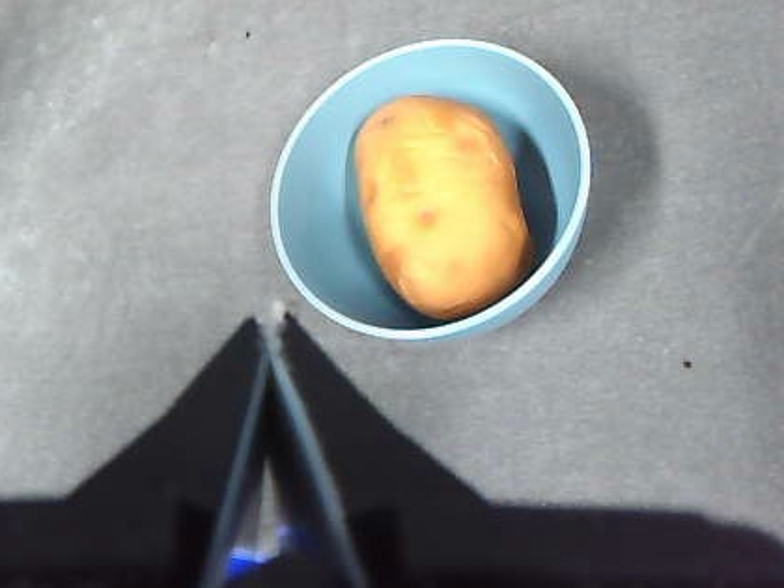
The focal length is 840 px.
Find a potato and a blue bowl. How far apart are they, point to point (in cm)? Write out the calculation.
Potato: pixel (441, 208), depth ≈ 29.6 cm
Blue bowl: pixel (316, 219), depth ≈ 34.3 cm
Gap in the image plane ≈ 4.2 cm
Depth gap = 34.3 - 29.6 = 4.7 cm
Distance = √(gap in the image plane² + depth gap²) = √(4.2² + 4.7²) = 6.3 cm
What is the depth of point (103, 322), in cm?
41.6
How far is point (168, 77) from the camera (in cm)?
46.8
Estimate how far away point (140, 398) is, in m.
0.39
